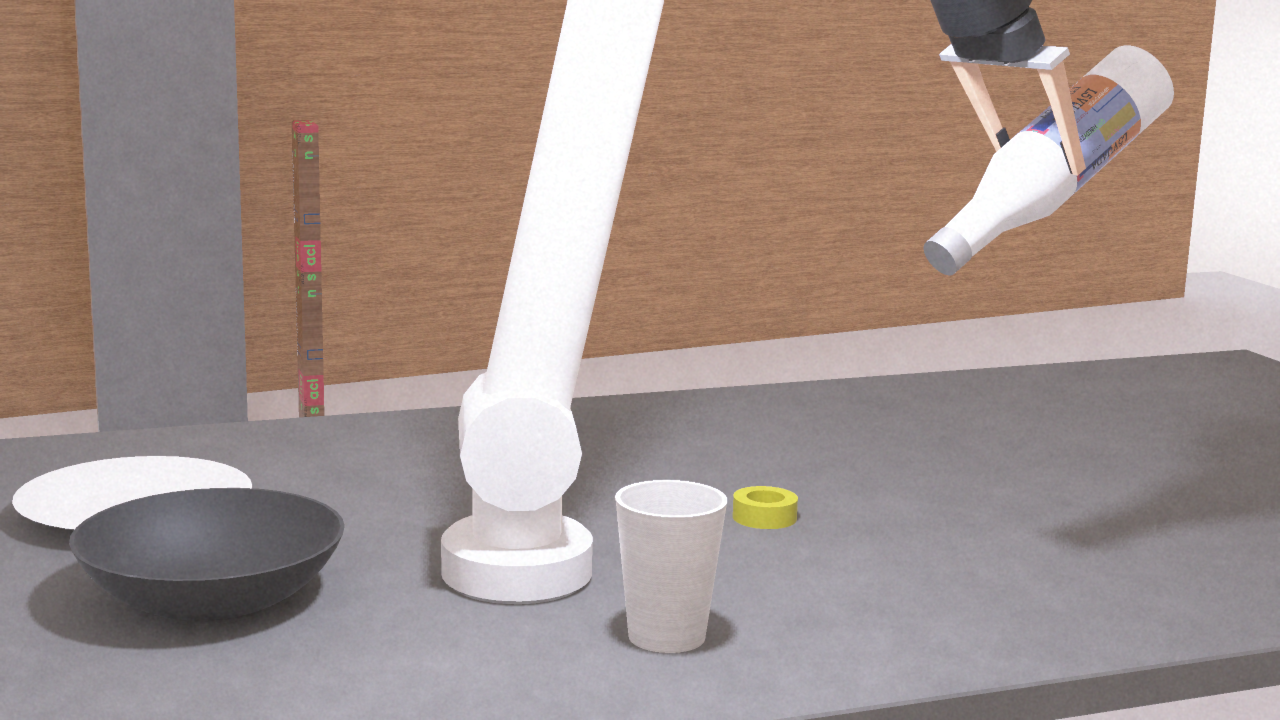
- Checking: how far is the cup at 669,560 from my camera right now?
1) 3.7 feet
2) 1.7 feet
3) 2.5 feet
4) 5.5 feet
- 1) 3.7 feet
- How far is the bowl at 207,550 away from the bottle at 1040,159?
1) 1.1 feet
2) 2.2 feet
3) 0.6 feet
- 2) 2.2 feet
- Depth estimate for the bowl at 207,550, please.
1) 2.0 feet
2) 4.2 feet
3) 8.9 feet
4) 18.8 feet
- 2) 4.2 feet
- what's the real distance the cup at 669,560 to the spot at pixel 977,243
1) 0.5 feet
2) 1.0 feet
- 2) 1.0 feet
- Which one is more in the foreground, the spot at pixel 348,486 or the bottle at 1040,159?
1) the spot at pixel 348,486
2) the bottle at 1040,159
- 2) the bottle at 1040,159
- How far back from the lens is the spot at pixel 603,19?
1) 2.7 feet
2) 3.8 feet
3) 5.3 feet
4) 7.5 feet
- 2) 3.8 feet
